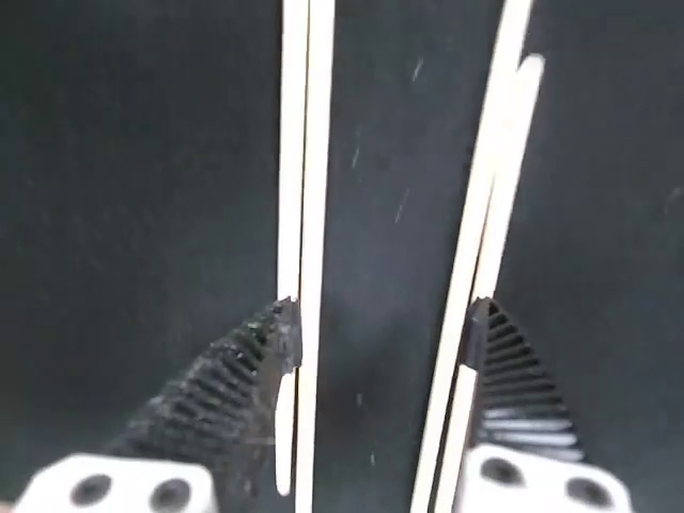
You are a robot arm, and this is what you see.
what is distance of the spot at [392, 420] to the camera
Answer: Depth: 6.5 inches.
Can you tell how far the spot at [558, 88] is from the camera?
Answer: Close to 5.3 inches.
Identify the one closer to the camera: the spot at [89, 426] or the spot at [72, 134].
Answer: Going with the spot at [72, 134].
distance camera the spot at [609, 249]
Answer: Close to 6.0 inches.
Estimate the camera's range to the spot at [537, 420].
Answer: Maybe 3.4 inches.
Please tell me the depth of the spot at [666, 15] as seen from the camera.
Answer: 5.1 inches from the camera.
